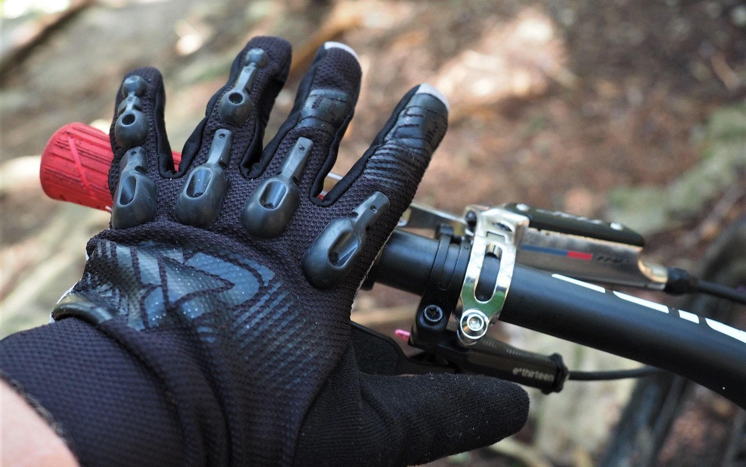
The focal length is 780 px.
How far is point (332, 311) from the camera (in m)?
0.279
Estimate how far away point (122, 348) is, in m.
0.246
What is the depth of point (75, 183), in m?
0.318
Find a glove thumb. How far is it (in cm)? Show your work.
Pixel: (410, 420)
Endpoints: (300, 433), (527, 402)
Size in the image = sqrt((527 - 300)**2 + (433 - 402)**2) = 229 px
Actual size ~ 8.1 cm
Distance from the camera = focal length * actual size / size in the image = 780 * 8.1 / 229 = 27.6 cm
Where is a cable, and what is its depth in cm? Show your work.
Pixel: (613, 374)
Endpoints: (567, 378), (664, 371)
Size in the image = sqrt((664 - 567)**2 + (378 - 371)**2) = 97 px
Actual size ~ 4.6 cm
Distance from the camera = focal length * actual size / size in the image = 780 * 4.6 / 97 = 37.0 cm
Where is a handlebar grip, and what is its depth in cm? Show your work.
Pixel: (79, 167)
Endpoints: (42, 156), (177, 165)
Size in the image = sqrt((177 - 42)**2 + (165 - 156)**2) = 135 px
Actual size ~ 5.5 cm
Distance from the camera = focal length * actual size / size in the image = 780 * 5.5 / 135 = 31.8 cm
